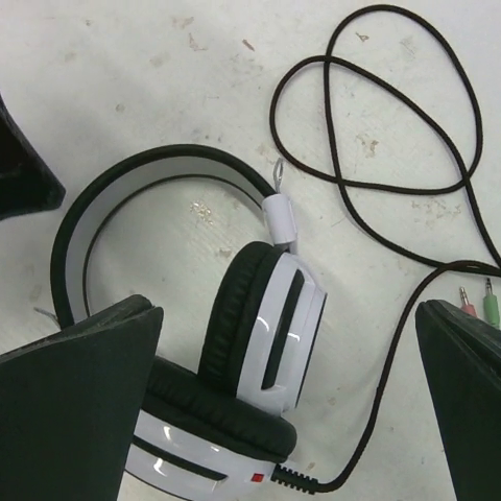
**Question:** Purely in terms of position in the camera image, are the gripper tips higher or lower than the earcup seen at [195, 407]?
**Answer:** higher

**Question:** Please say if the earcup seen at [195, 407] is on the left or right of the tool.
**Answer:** left

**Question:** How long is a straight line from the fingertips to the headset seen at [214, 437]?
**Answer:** 8.9 cm

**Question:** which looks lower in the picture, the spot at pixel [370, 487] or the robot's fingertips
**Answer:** the spot at pixel [370, 487]

